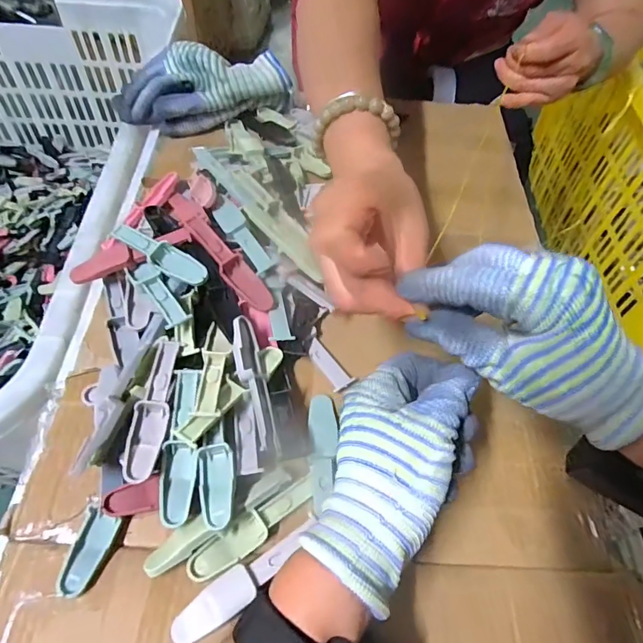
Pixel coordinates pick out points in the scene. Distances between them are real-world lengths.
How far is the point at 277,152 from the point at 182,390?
32.2 cm

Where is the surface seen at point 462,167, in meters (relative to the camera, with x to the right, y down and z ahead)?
(0.170, -0.185, 0.537)

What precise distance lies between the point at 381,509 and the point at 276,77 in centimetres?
51.7

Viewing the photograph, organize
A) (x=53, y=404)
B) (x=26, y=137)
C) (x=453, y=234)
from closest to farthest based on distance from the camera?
(x=53, y=404) < (x=453, y=234) < (x=26, y=137)

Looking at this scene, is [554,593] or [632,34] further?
[632,34]

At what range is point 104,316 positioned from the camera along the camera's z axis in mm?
379

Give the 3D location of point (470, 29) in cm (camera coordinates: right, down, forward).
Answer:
(24.5, -48.0, 73.3)

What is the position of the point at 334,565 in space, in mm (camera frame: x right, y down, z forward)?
(6, 109, 199)

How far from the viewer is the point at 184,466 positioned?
30.6 centimetres

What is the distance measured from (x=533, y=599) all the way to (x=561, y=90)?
1.533 ft

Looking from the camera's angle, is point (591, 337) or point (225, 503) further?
point (225, 503)

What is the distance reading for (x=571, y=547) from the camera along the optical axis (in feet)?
1.043

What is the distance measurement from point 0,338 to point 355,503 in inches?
29.73

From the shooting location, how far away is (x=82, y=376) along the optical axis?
1.161ft

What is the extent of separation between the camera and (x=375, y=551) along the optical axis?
0.206 m

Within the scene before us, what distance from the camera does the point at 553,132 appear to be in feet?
3.489

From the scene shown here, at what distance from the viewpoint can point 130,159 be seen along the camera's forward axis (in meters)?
0.531

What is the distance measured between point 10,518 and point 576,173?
1.082 metres

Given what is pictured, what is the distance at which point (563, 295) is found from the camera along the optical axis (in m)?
0.203

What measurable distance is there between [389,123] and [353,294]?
0.508 feet

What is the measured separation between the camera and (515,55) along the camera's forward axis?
45.4cm

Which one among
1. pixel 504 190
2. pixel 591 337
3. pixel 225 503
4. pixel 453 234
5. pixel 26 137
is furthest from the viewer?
pixel 26 137

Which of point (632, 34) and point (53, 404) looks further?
point (632, 34)
